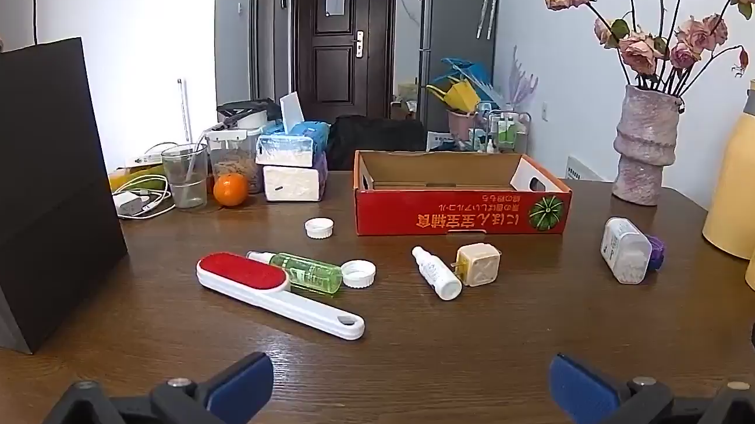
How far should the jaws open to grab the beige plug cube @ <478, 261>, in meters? 0.052 m
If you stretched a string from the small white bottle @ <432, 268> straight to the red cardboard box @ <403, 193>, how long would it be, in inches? 5.7 in
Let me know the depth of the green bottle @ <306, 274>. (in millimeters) 487 mm
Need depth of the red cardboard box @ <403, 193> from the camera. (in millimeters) 605 mm
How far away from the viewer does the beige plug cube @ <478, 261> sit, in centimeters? 50.4 cm
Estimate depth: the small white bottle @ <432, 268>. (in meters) 0.505 m
